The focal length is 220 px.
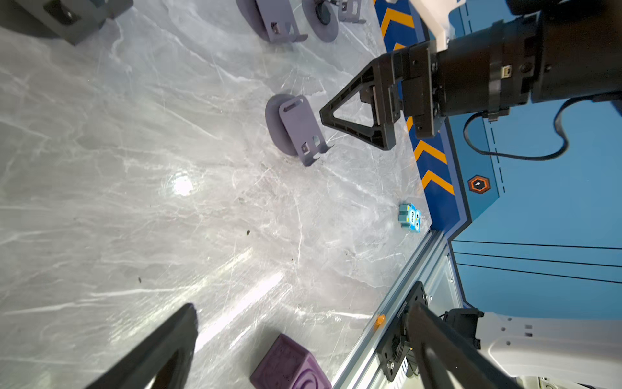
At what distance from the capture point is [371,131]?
20.7cm

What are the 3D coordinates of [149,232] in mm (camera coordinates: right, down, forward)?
(-137, 34, 194)

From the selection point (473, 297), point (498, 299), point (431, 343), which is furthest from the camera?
point (473, 297)

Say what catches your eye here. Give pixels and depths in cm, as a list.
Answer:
- mounting plate (402, 312): 43.5 cm
- blue wall (538, 208): 47.5 cm

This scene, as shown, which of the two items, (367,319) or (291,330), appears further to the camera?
(367,319)

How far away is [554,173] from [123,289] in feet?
2.362

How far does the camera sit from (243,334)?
237 mm

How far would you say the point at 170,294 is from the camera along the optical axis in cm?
19.8

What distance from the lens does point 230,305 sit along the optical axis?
0.231 meters

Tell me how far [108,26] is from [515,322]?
59.6 centimetres

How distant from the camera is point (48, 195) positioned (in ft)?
0.519

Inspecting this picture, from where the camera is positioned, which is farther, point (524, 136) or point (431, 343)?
point (524, 136)

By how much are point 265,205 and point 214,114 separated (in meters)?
0.113

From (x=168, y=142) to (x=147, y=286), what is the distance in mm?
123

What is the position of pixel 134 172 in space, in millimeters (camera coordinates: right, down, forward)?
(-149, -15, 191)

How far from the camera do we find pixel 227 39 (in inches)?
10.35

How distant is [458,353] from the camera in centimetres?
7.1

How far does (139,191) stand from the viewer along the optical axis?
0.193m
